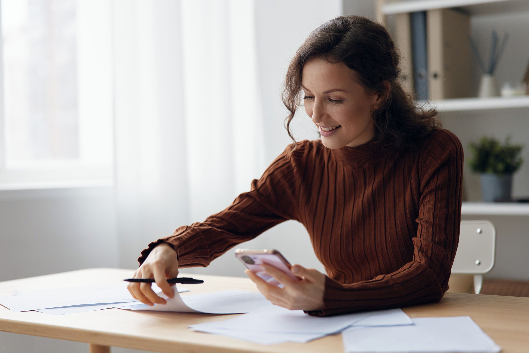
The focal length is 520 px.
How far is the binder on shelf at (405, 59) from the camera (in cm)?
198.5
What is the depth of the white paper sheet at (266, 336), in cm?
74.9
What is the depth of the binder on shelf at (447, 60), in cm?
195.6
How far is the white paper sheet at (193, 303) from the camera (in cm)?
97.8
